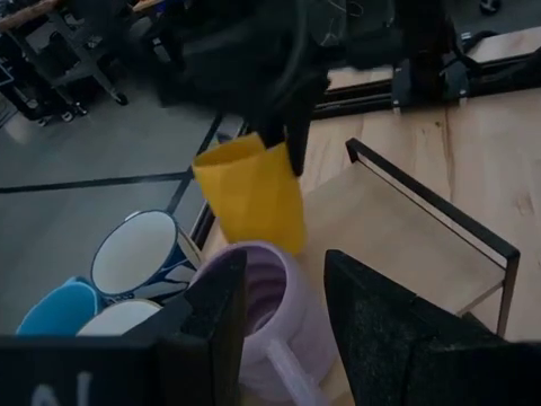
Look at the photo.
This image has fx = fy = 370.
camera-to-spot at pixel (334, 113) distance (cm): 76
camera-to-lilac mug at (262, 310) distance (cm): 29
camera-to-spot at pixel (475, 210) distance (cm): 51
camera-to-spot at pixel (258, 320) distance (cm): 29
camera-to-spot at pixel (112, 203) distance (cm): 247
